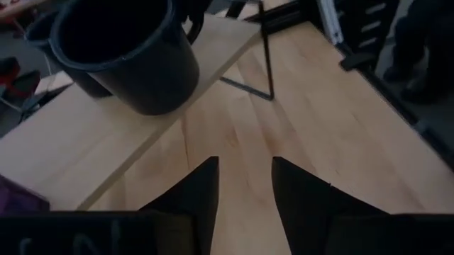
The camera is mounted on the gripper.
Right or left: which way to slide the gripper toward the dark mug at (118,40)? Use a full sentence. In this image, the dark mug at (118,40) sits on the gripper's left.
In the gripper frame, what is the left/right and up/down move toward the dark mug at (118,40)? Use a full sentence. The alignment correction needed for the dark mug at (118,40) in gripper coordinates is 117 mm left and 62 mm up.
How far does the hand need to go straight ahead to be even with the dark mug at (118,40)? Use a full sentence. The approach depth from the fingertips to the dark mug at (118,40) is about 140 mm.
